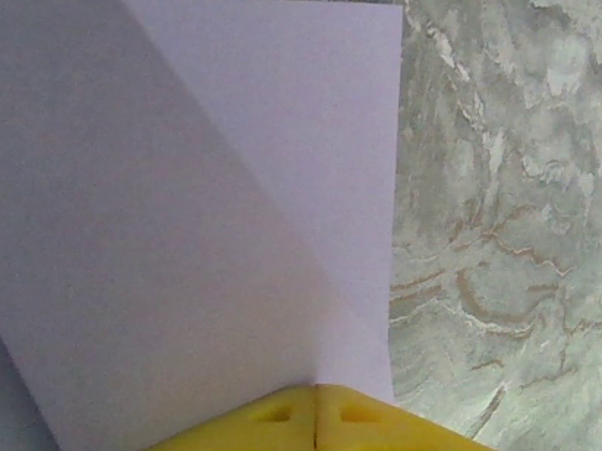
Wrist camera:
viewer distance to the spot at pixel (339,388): 8.8cm
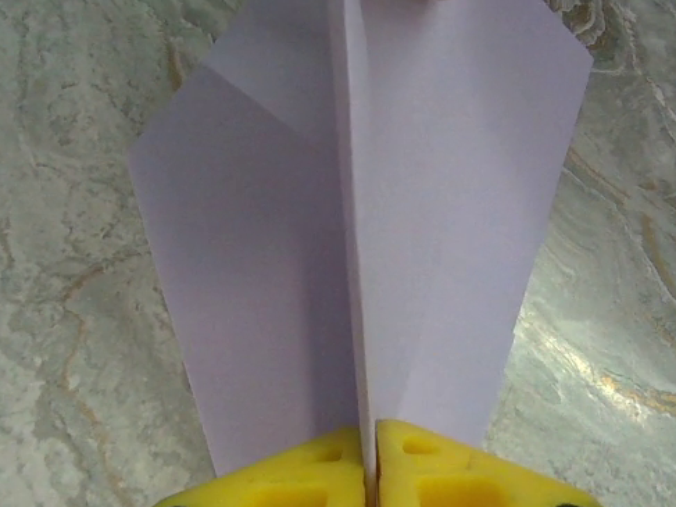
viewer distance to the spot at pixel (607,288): 13.5cm
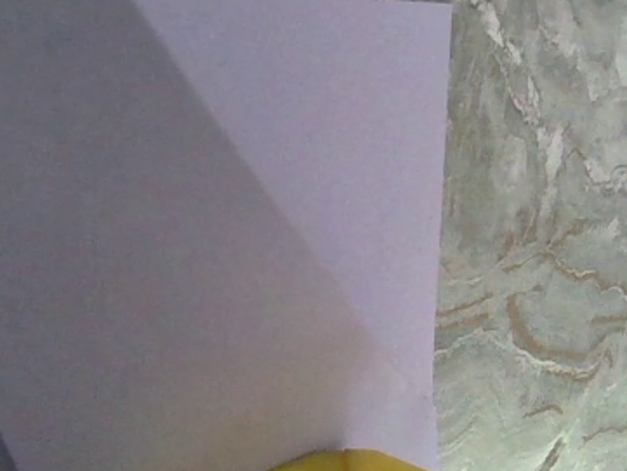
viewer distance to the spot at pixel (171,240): 6.8cm
